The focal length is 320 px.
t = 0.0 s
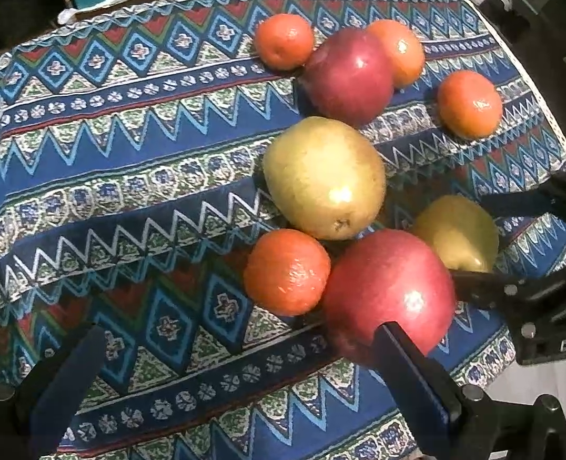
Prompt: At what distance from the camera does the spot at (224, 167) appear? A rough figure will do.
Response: 21 cm

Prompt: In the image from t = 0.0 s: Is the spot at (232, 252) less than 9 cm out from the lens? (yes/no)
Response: no

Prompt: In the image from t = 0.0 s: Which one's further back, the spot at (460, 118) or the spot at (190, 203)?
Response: the spot at (460, 118)

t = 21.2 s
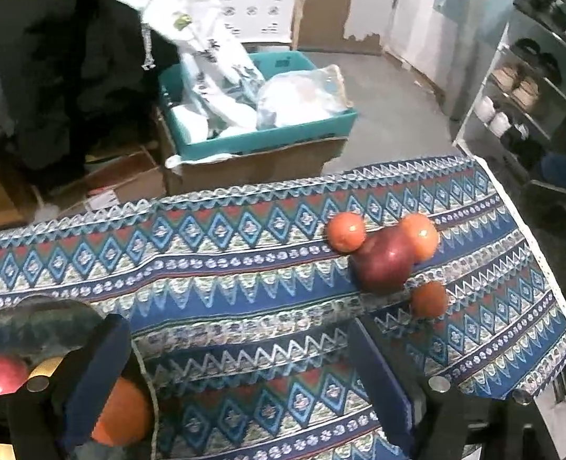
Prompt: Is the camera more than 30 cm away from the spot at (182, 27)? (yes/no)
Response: yes

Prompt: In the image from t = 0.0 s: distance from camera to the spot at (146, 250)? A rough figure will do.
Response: 17 cm

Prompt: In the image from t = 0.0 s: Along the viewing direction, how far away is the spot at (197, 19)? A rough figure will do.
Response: 22 cm

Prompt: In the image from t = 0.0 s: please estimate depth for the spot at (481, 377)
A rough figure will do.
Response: 17 cm

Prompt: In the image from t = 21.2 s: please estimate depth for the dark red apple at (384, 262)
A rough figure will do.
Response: 33 cm

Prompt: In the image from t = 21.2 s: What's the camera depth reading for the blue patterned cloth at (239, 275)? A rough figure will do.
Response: 34 cm

